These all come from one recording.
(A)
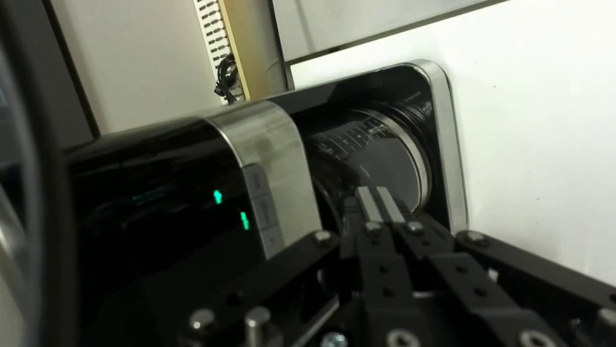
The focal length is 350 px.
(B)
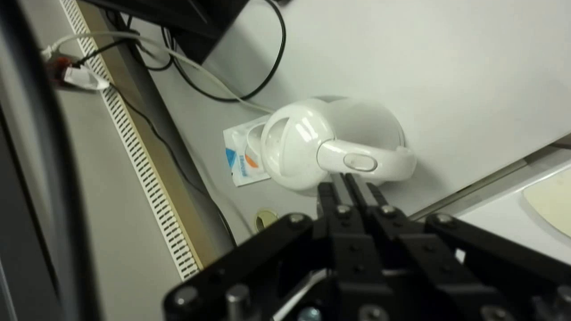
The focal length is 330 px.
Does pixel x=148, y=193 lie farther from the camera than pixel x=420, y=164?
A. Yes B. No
A

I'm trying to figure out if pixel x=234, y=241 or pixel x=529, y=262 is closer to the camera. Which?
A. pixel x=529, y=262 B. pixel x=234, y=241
A

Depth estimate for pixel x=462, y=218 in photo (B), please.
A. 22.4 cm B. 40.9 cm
B

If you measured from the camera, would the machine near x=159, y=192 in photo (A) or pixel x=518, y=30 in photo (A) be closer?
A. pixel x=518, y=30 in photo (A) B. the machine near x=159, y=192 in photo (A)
B

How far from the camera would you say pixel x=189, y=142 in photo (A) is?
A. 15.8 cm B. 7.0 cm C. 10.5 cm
A

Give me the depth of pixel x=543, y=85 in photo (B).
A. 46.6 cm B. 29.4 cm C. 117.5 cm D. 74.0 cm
A

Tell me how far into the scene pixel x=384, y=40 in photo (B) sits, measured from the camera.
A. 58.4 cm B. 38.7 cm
A

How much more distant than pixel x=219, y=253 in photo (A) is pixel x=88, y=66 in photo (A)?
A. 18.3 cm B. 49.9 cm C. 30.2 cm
C

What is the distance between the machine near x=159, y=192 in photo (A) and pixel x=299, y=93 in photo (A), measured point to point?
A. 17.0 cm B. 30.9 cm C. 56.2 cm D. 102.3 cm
A

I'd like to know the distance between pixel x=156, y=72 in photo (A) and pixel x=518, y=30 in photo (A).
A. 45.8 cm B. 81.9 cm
A

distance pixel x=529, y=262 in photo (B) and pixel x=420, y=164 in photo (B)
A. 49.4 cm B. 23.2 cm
A

